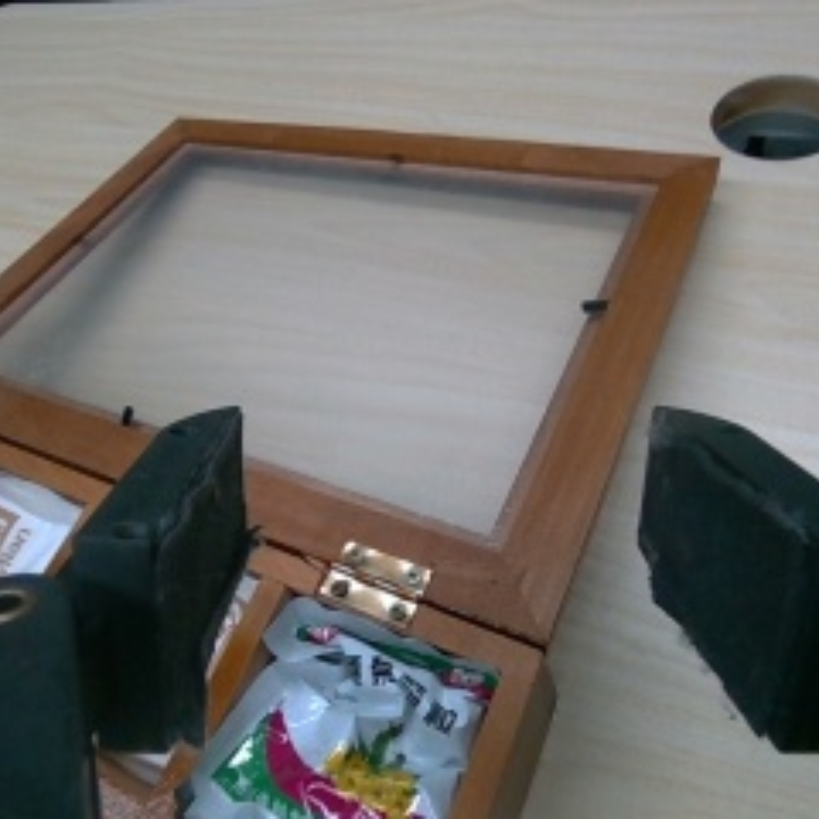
**By the rule that equal-sized things look smaller with distance, which of two equal-sized objects at these positions would seem smallest, the lid or the hinge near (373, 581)?**
the lid

**After exchanging the positions of the hinge and the lid, would the camera see the lid as the nearer of the two?**
yes

**Sweeping a ruler's edge bottom-to-top across the picture, which object does it meet first, the hinge or the lid?**
the hinge

**Which of the hinge or the lid survives longer if the picture is cropped upward from its bottom?**
the lid

